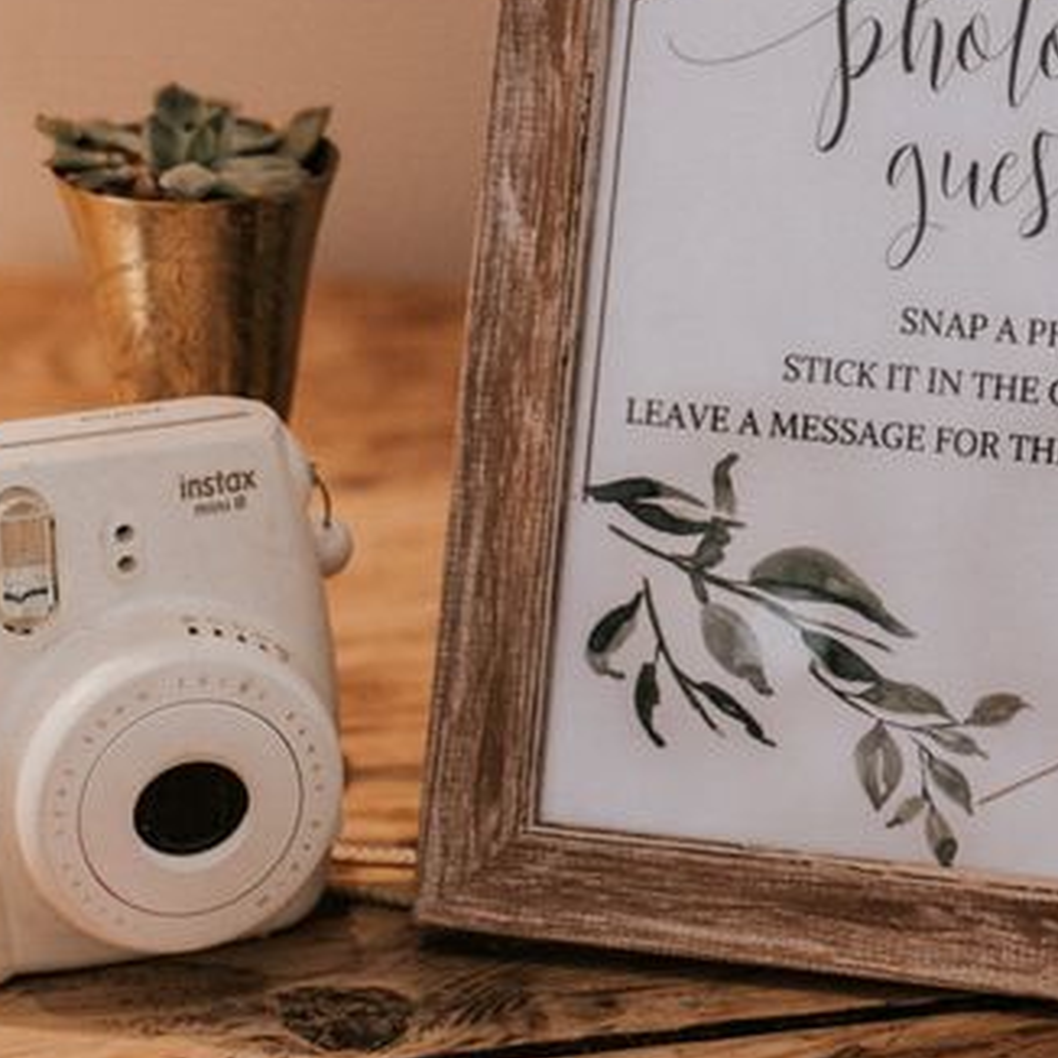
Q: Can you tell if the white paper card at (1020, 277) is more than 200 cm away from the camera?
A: nope
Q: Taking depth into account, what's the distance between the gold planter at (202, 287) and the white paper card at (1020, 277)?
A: Somewhere around 20.5 cm.
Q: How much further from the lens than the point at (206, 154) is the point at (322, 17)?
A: My estimate is 27.8 cm.
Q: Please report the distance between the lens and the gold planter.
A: 102.3 cm, roughly.
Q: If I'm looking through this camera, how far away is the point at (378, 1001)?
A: That's 94.5 cm.
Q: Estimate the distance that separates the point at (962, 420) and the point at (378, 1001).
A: Around 17.5 cm, point to point.
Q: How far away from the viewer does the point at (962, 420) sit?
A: Maybe 94.2 cm.
